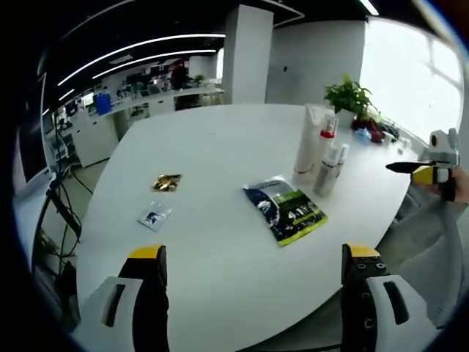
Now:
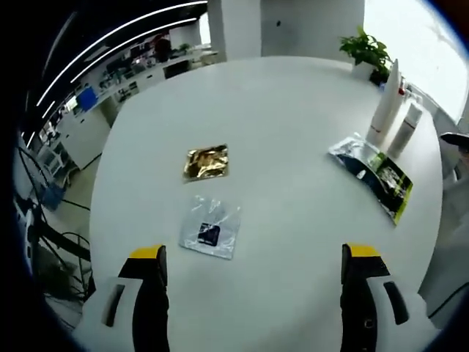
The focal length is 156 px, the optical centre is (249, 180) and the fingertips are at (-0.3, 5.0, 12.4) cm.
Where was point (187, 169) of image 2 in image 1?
[155, 184]
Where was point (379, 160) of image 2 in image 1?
[290, 196]
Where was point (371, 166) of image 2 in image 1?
[276, 199]
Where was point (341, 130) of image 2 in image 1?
[271, 172]
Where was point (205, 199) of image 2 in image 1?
[156, 202]
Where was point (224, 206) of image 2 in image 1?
[165, 207]
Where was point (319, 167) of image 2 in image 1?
[230, 196]
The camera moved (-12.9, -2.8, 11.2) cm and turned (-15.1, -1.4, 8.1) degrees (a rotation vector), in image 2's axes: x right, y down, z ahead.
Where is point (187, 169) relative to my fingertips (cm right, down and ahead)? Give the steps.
In image 1: (155, 184)
Lens distortion: too large to triangulate
Depth by eye ≈ 21.1 cm
Right of the camera ≈ -9.0 cm
Down from the camera ≈ -1.6 cm
From the fingertips = (right, down, depth) - fingertips = (-9.0, -1.6, 21.1) - (-0.3, 5.0, 12.4) = (-8.7, -6.6, 8.7) cm
Would the fingertips close on that exact spot? no
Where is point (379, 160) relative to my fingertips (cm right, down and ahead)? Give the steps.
In image 1: (290, 196)
Lens distortion: too large to triangulate
Depth by eye ≈ 19.7 cm
Right of the camera ≈ 22.4 cm
Down from the camera ≈ -3.4 cm
From the fingertips = (right, down, depth) - fingertips = (22.4, -3.4, 19.7) - (-0.3, 5.0, 12.4) = (22.7, -8.4, 7.3) cm
Would the fingertips close on that exact spot? no
